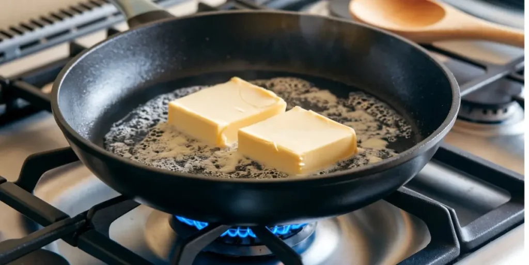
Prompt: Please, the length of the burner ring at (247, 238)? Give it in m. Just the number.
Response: 0.095

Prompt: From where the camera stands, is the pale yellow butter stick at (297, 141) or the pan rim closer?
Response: pan rim

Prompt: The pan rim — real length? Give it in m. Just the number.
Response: 0.239

